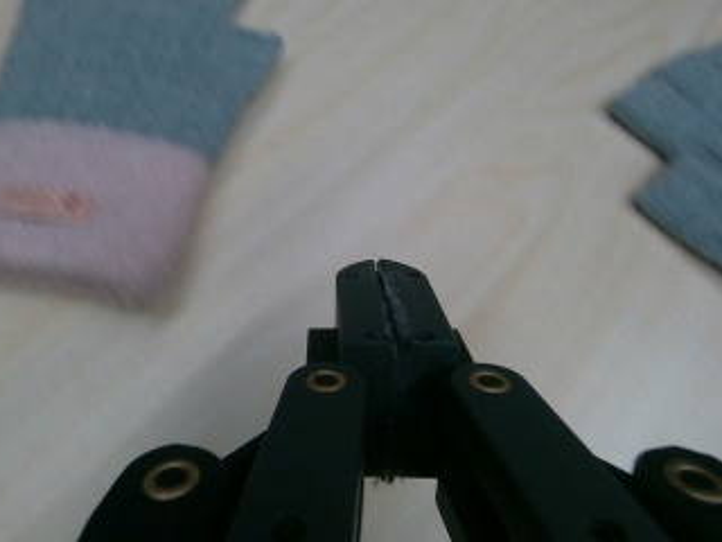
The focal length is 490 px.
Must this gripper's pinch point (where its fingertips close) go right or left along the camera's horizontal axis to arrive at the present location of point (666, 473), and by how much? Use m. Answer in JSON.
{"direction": "right", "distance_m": 0.033}

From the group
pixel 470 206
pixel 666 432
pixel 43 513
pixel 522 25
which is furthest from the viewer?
pixel 522 25

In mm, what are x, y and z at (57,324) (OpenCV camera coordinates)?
(-93, 16, 144)

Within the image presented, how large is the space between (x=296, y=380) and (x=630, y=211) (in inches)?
6.08

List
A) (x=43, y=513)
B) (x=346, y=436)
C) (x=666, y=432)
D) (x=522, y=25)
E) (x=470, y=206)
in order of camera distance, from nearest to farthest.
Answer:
(x=346, y=436)
(x=43, y=513)
(x=666, y=432)
(x=470, y=206)
(x=522, y=25)

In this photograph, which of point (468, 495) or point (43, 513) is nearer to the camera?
point (468, 495)

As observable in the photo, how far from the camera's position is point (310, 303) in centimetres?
15.4

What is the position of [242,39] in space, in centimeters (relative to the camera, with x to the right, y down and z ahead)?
(-4.6, -9.0, 18.7)

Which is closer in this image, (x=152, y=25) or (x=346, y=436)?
(x=346, y=436)

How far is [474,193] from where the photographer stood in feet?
0.580

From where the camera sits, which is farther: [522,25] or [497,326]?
[522,25]

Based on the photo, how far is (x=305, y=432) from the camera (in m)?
0.061

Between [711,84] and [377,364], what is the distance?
203 mm

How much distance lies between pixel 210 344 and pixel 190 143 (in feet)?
0.223

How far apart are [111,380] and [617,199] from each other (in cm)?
17.9

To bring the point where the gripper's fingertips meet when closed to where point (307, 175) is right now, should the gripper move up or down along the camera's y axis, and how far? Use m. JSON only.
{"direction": "up", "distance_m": 0.042}

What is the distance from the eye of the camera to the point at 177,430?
134 millimetres

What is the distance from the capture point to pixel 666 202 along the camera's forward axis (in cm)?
17.7

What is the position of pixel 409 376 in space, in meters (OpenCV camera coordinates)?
(0.008, 0.017, 0.078)

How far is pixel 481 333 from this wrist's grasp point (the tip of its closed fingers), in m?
0.054

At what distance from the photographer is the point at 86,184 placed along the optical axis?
0.486 feet

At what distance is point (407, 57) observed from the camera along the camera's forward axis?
203mm

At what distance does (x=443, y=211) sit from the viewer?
0.173m

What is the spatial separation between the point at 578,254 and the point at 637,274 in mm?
20

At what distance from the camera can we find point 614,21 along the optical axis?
0.223 metres

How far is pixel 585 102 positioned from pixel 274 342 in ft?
0.508

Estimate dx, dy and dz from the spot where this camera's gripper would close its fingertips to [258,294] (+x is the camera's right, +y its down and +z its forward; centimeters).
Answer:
(-3.6, 0.0, 4.0)
